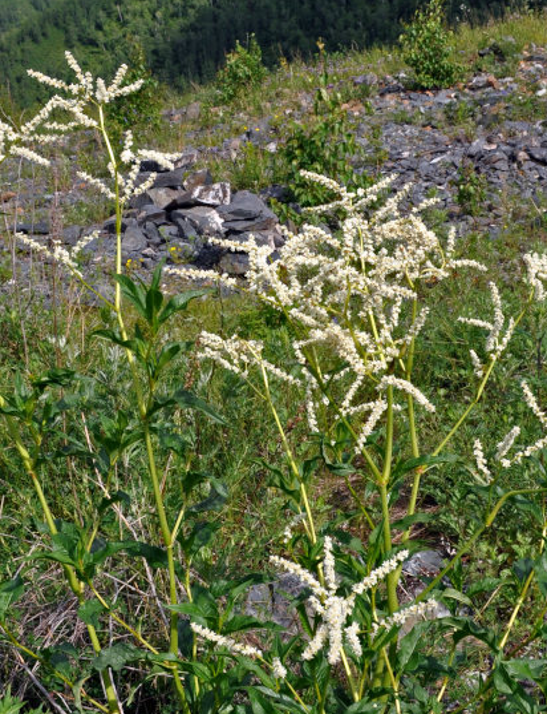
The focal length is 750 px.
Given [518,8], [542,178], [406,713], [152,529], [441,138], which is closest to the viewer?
[406,713]

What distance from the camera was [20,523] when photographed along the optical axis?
120 inches

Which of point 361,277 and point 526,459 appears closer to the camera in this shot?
point 361,277

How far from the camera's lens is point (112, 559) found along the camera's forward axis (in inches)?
121

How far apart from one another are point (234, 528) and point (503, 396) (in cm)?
180

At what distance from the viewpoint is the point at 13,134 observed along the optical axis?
1905 millimetres

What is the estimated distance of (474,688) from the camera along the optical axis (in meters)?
2.55

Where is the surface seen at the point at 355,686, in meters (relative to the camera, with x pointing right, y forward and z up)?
(0.19, 1.67, -0.76)

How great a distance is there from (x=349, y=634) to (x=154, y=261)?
7.10 metres

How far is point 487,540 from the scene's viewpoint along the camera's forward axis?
3483 millimetres

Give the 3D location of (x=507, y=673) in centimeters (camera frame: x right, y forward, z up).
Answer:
(50, 154, -67)

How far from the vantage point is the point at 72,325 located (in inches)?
208

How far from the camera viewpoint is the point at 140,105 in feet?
38.7

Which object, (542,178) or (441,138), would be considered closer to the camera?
(542,178)

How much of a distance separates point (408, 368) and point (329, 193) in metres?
6.58

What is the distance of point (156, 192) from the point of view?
9616mm

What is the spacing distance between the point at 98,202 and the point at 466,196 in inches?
175

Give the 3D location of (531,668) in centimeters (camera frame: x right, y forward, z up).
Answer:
(55, 155, -66)

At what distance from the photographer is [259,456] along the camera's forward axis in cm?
408

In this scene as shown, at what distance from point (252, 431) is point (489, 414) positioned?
4.36ft

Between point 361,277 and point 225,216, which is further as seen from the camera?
point 225,216

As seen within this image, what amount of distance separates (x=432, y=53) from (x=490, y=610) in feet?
36.3

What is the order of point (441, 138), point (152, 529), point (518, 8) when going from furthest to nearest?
point (518, 8) > point (441, 138) > point (152, 529)
